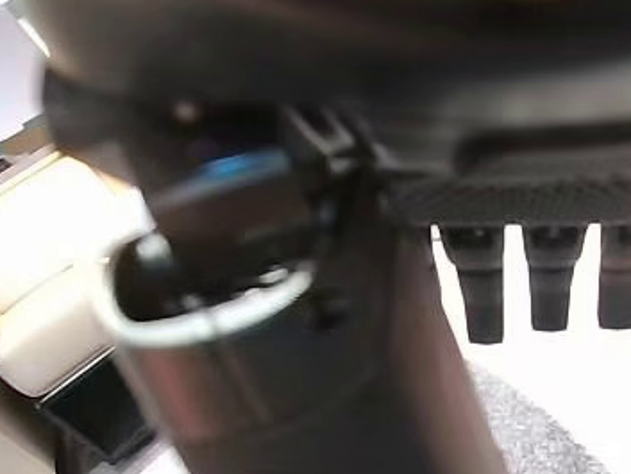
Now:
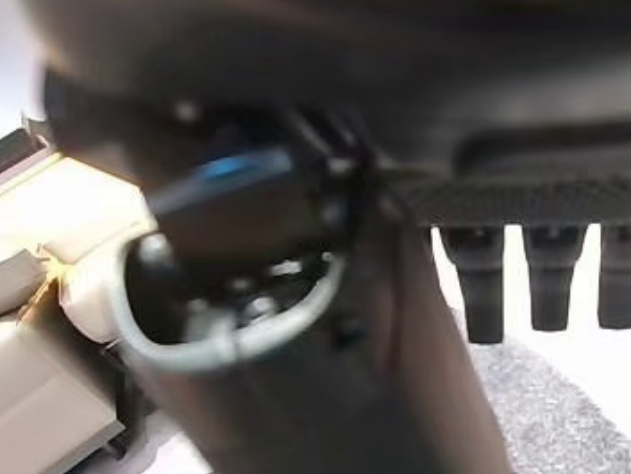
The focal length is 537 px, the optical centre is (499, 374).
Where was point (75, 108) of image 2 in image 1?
on the gripper
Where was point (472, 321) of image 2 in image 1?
on the gripper
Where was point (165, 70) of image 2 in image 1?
on the gripper
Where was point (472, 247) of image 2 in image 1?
on the gripper
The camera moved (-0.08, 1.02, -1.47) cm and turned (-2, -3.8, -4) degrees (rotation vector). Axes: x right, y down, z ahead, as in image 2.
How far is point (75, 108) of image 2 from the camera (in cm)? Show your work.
Match in image 1: it moves with the camera, so can't triangulate
Depth ≈ 5.0 cm
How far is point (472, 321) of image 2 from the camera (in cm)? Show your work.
Match in image 1: it moves with the camera, so can't triangulate
Depth ≈ 14.6 cm
